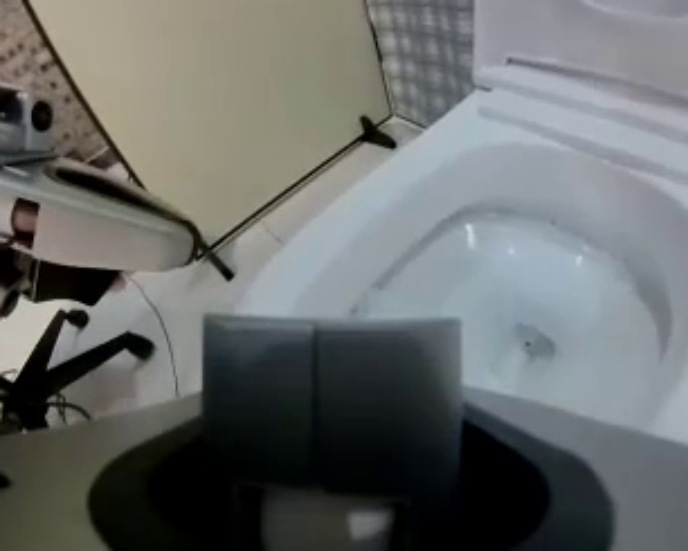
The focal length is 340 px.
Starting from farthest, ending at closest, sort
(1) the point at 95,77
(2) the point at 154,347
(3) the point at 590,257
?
(2) the point at 154,347 > (1) the point at 95,77 > (3) the point at 590,257

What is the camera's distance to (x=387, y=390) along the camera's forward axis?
0.241ft

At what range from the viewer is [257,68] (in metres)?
0.799

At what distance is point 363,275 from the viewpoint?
0.317 meters

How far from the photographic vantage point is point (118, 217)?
13.4cm

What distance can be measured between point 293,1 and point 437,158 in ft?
2.592

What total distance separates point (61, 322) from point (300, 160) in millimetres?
911

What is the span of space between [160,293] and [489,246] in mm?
929

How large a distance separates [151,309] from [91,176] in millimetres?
896

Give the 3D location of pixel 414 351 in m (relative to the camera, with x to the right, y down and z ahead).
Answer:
(0.015, 0.017, 0.073)

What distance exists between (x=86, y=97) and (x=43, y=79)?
1556 millimetres

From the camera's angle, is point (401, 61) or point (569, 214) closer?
point (569, 214)

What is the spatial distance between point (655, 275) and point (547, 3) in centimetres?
29.6

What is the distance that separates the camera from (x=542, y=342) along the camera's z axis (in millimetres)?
446

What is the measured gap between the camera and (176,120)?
750 mm

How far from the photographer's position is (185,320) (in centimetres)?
88.4

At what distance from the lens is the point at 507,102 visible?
0.328 metres

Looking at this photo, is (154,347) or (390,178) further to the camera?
(154,347)

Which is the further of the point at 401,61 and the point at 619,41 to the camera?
the point at 401,61

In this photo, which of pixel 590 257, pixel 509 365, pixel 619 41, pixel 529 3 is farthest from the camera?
pixel 509 365

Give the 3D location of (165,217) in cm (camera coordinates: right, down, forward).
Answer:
(-8.9, -2.7, 15.5)

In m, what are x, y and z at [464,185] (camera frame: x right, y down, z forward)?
(0.131, -0.095, 0.346)

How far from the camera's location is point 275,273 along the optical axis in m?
0.287
